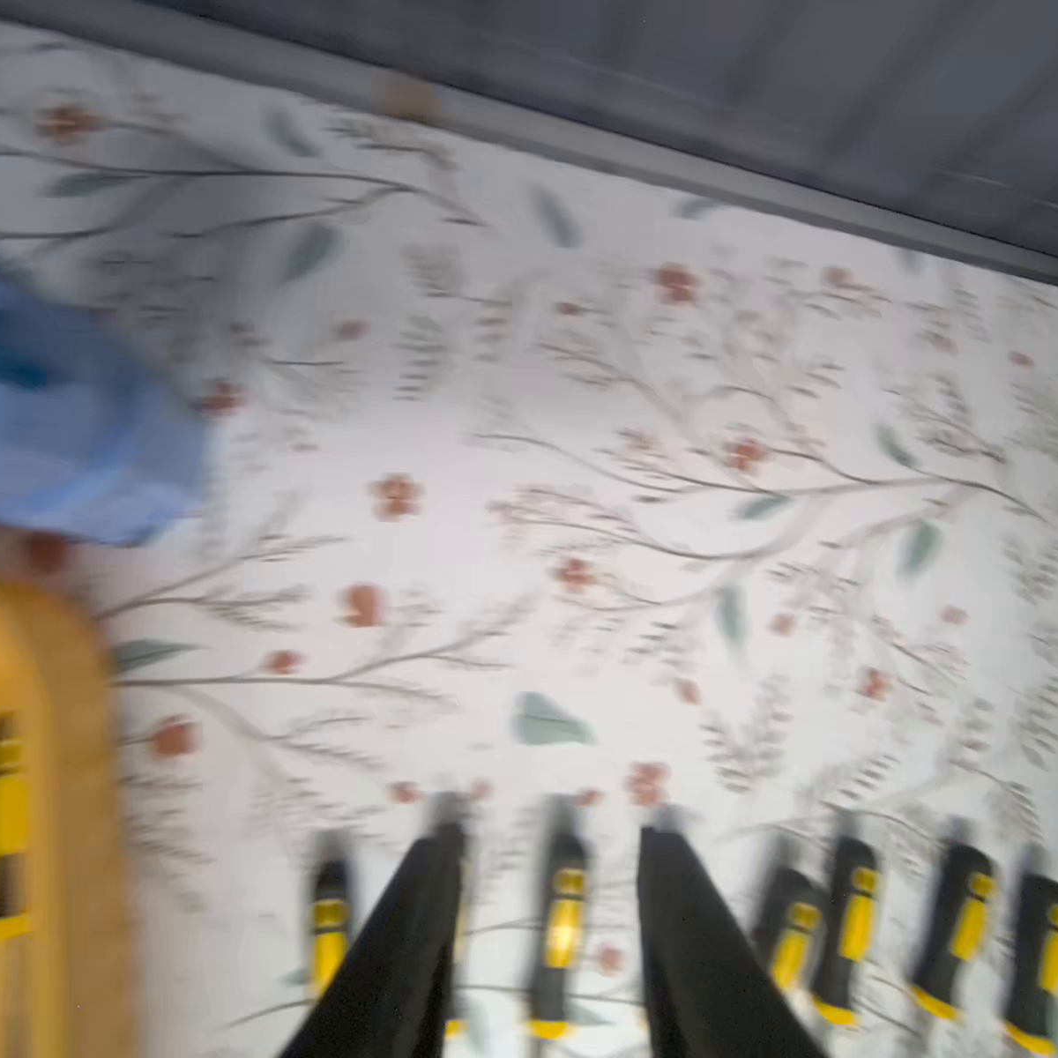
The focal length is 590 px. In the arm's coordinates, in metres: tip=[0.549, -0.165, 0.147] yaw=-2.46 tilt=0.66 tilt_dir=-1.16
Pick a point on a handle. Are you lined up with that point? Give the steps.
Handle: at (849, 912)
Going straight down, the gripper lands at: (470, 732)
Error right in the image ≈ 0.143 m
Error up in the image ≈ -0.066 m
Image right, in the arm's axes = (cos(yaw), sin(yaw)) = (cos(-2.46), sin(-2.46)) = (-0.777, -0.630)
Image up, in the arm's axes = (-sin(yaw), cos(yaw)) = (0.630, -0.777)
Move = error right × image right + error up × image up = 0.143 × (-0.777, -0.630) + (-0.066) × (0.630, -0.777) = (-0.153, -0.039) m
Target = tip + move = (0.549, -0.165) + (-0.153, -0.039) = (0.396, -0.204) m
Distance to move = √((-0.153)² + (-0.039)²) = 0.158 m
Lined up (within 0.02 m)? 0.158 ≥ 0.02, so no
